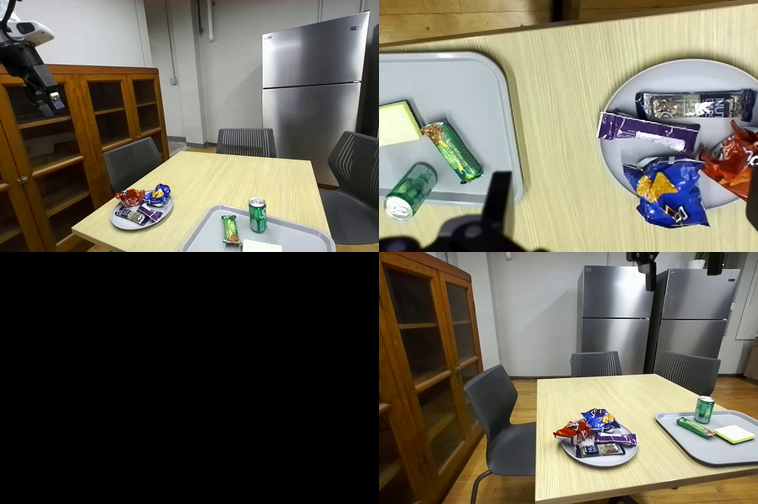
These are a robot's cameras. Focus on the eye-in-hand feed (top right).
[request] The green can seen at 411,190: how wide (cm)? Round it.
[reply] The width of the green can seen at 411,190 is 5 cm.
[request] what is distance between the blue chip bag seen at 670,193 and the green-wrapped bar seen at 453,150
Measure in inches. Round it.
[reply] The straight-line distance between the blue chip bag seen at 670,193 and the green-wrapped bar seen at 453,150 is 14 in.
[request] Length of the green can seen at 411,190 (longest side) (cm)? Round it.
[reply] The estimated length of the green can seen at 411,190 is 11 cm.
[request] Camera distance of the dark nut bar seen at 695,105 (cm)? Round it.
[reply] In camera coordinates, the dark nut bar seen at 695,105 has a depth of 62 cm.
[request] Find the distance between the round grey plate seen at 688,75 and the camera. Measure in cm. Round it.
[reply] Seen from the camera, the round grey plate seen at 688,75 lies at a depth of 62 cm.
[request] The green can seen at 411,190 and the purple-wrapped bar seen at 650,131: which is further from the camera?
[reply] From the camera's viewpoint, the farther of the green can seen at 411,190 and the purple-wrapped bar seen at 650,131 is the green can.
